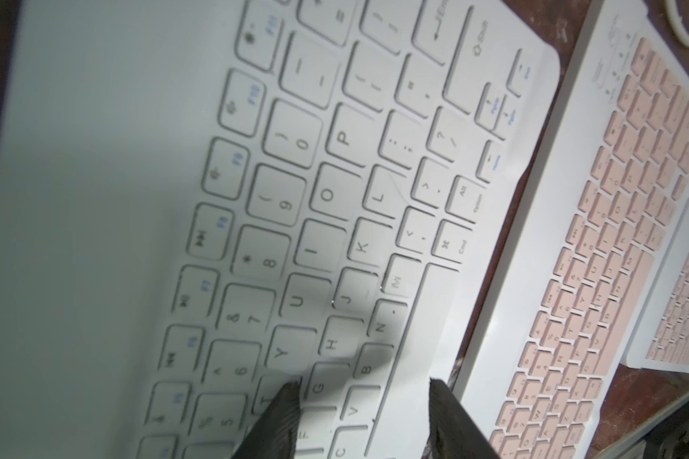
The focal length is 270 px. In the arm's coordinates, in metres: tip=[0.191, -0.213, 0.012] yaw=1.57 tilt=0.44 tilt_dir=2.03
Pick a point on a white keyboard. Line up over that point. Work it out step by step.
White keyboard: at (633, 127)
Going straight down, the gripper lands at: (361, 389)
Error right in the image ≈ 0.136 m
Error up in the image ≈ 0.085 m
Image right, in the arm's axes = (cos(yaw), sin(yaw)) = (cos(1.57), sin(1.57)) = (0.001, 1.000)
Image up, in the arm's axes = (-sin(yaw), cos(yaw)) = (-1.000, 0.001)
Move = error right × image right + error up × image up = 0.136 × (0.001, 1.000) + 0.085 × (-1.000, 0.001) = (-0.085, 0.136) m
Goal = tip + move = (0.191, -0.213) + (-0.085, 0.136) = (0.106, -0.077) m
Distance to move = √((-0.085)² + 0.136²) = 0.160 m
Lined up before the move (within 0.02 m)? 0.160 ≥ 0.02, so no
